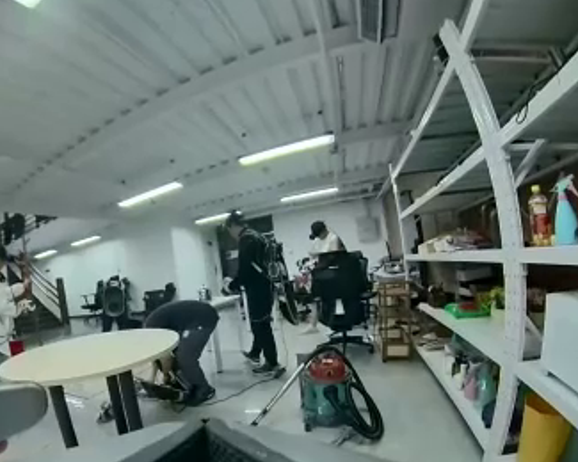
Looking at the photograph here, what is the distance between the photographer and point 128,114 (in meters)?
2.43

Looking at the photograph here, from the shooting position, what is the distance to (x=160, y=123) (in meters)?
2.84

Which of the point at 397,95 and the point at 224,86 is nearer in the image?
the point at 224,86

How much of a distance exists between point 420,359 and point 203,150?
3695mm

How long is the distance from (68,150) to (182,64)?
5.989 feet

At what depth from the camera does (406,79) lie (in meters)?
2.99

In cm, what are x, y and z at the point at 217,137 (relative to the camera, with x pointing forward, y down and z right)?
(355.7, -128.0, -89.6)

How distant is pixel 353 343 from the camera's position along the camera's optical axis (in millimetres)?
3169

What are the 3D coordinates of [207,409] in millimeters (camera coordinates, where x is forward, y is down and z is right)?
(1710, 1373, -573)

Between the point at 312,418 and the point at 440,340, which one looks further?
the point at 440,340

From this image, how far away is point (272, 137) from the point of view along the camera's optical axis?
3.93 m

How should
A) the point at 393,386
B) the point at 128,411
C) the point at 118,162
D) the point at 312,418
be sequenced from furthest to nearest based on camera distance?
1. the point at 118,162
2. the point at 393,386
3. the point at 312,418
4. the point at 128,411

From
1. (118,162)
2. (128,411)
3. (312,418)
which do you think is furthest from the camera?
(118,162)

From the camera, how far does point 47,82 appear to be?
63.32 inches

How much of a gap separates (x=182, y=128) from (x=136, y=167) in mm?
1164

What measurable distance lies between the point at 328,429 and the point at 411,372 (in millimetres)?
1147

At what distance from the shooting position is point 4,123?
168.5cm

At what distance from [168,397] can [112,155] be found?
122.06 inches

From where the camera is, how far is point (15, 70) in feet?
4.32

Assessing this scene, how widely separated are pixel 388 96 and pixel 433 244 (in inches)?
79.71

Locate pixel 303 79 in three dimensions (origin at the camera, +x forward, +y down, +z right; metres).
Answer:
(2.774, -1.557, 0.202)

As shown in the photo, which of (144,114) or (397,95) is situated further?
(397,95)

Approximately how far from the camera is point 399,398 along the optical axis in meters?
1.77
